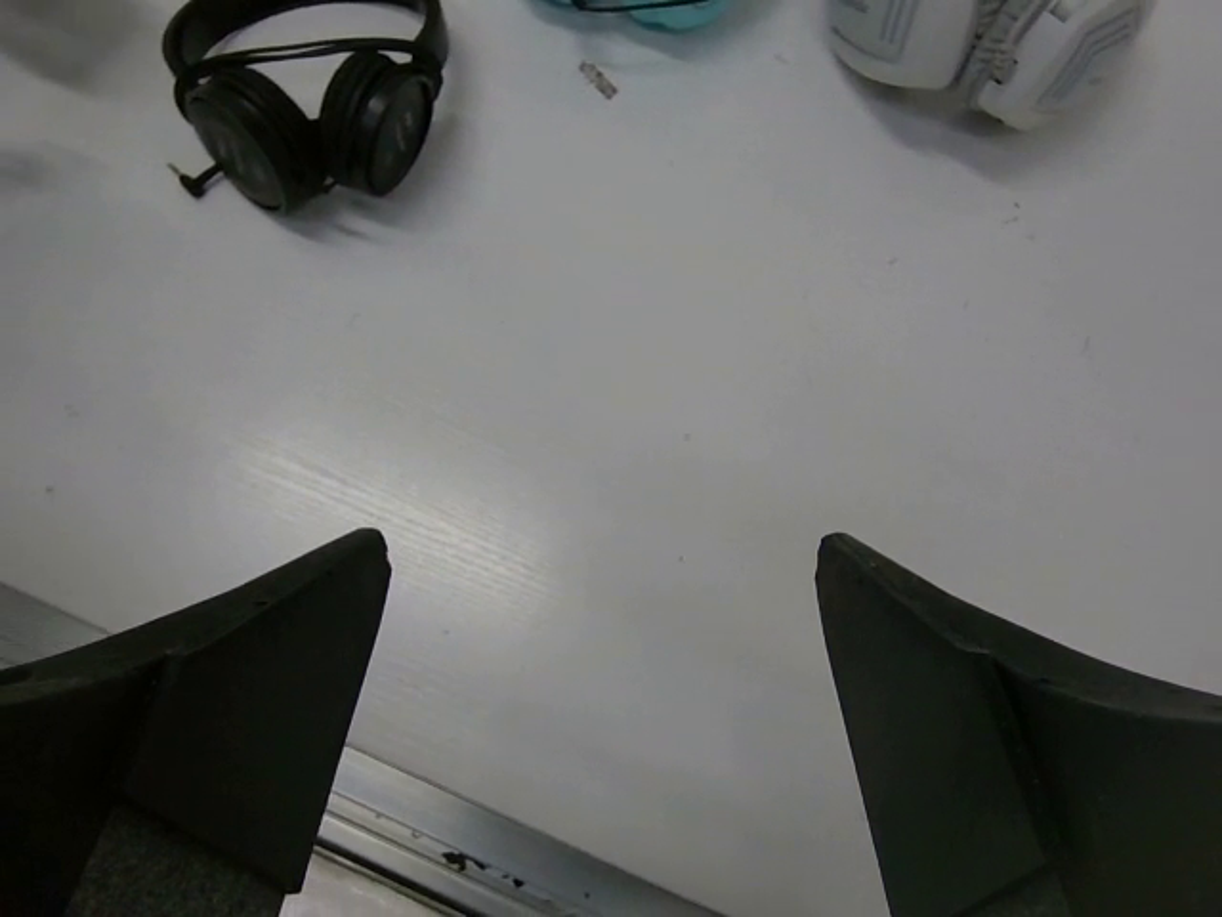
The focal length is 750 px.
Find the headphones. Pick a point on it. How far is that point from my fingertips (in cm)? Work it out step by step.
Where the fingertips would meet: pixel (598, 549), depth ≈ 14.9 cm
Headphones: pixel (281, 157), depth ≈ 36.2 cm
Ahead = object depth - fingertip depth = 36.2 - 14.9 = 21.3 cm
Right of the fingertips ≈ -16.3 cm
Down from the fingertips ≈ -16.3 cm
Distance = √(ahead² + right² + down²) = √(21.3² + (-16.3)² + (-16.3)²) = 31.4 cm
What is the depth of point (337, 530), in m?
0.357
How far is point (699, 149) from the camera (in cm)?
43.6
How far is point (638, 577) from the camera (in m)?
0.360
